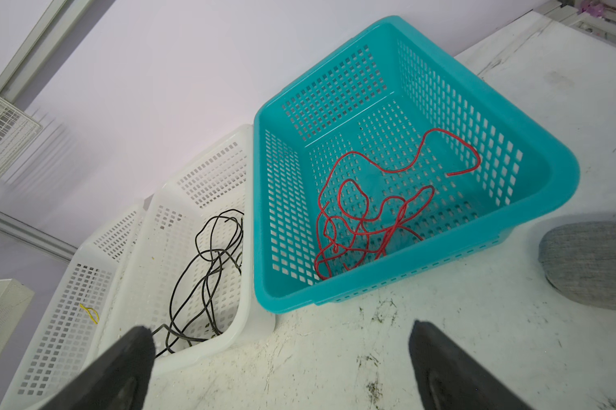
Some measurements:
For the fingertips to be even with the teal basket near 260,283, the arm must advance 13.6 centimeters.
In the photo, the teal basket near 260,283 is found to the left of the gripper.
